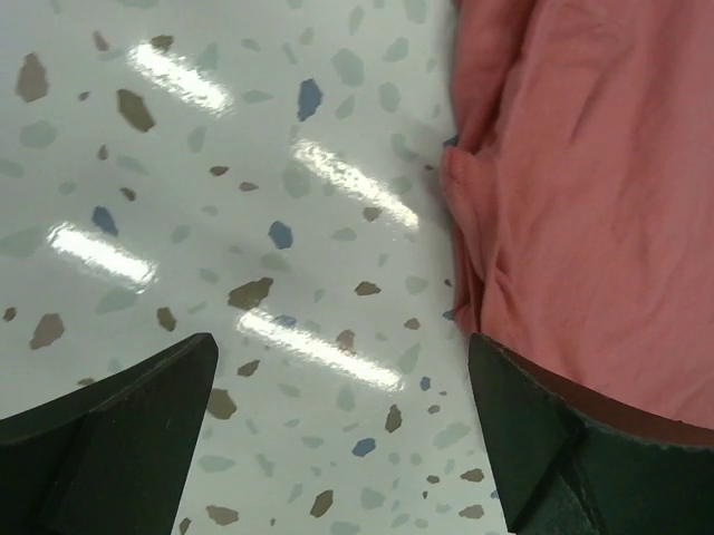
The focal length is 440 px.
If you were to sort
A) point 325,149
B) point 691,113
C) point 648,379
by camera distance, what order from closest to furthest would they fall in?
1. point 325,149
2. point 691,113
3. point 648,379

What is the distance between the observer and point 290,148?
0.758ft

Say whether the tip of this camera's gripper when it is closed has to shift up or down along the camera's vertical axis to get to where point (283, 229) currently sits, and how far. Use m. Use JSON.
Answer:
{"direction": "up", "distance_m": 0.047}

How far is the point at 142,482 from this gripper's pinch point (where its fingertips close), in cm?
7.0

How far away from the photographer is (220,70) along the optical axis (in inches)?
8.45

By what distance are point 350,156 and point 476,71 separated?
84 mm

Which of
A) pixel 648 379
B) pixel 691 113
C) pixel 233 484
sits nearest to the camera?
pixel 233 484

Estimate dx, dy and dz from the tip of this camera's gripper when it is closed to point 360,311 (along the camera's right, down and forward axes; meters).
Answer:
(0.006, 0.000, 0.112)

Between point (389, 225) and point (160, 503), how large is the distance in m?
0.183

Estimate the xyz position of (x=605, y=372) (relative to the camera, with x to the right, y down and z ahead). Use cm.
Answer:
(18.1, 7.7, 32.4)

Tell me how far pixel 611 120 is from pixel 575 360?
0.167 metres

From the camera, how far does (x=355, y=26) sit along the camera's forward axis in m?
0.228

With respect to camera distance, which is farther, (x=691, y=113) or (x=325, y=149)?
(x=691, y=113)

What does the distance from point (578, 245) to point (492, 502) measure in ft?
0.644

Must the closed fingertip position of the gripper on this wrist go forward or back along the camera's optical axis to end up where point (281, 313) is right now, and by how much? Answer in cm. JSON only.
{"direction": "forward", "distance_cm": 9.9}

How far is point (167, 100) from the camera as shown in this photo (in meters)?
0.211

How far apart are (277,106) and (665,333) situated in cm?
32.8

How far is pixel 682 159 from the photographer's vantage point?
305mm

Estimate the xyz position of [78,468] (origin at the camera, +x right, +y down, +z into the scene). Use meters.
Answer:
(-0.050, 0.035, 0.076)

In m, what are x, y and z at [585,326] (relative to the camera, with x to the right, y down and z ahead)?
(0.159, 0.039, 0.310)

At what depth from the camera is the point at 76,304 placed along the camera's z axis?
0.712 feet

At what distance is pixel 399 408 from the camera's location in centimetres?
28.1

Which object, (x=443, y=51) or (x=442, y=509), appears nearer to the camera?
(x=443, y=51)

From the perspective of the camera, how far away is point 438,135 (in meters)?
0.252

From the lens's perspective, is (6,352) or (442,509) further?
(442,509)

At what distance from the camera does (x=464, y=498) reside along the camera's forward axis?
1.017 feet

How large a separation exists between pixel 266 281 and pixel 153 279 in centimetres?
5.8
